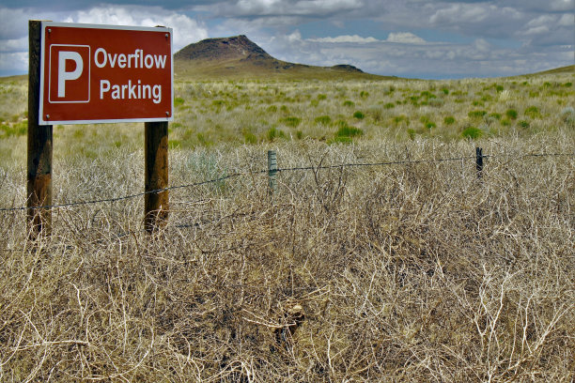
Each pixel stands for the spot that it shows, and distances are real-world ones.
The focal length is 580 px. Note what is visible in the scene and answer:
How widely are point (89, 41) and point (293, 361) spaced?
2749mm

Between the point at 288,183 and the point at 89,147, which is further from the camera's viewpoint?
the point at 89,147

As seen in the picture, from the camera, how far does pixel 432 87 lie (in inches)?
1199

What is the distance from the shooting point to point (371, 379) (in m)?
3.14

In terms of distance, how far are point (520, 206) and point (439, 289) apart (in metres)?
2.61

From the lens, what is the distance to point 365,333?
3285 mm

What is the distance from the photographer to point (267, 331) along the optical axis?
3.37 metres

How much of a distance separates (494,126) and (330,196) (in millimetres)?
10222

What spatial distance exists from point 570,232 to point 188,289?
2913mm

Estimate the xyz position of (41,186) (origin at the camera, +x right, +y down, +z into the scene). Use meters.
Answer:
(-1.86, -0.04, 4.42)

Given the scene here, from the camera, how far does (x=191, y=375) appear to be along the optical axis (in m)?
2.97

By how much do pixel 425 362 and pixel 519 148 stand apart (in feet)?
19.8

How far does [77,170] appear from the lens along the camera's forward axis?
7.79 meters

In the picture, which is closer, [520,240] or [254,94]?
[520,240]

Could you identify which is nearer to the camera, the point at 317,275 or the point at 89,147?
the point at 317,275

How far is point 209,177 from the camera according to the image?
26.6 feet

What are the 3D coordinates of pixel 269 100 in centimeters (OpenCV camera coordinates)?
(-84, -415, 2669)

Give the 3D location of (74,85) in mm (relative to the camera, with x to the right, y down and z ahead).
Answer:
(-1549, -769, 4246)

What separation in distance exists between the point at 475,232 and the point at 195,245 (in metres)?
2.54

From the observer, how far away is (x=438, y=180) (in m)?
6.27

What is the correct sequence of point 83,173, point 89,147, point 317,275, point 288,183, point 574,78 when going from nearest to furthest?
1. point 317,275
2. point 288,183
3. point 83,173
4. point 89,147
5. point 574,78

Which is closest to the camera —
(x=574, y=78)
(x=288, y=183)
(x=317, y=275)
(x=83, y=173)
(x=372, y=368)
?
(x=372, y=368)

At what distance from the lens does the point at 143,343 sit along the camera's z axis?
3.21 metres
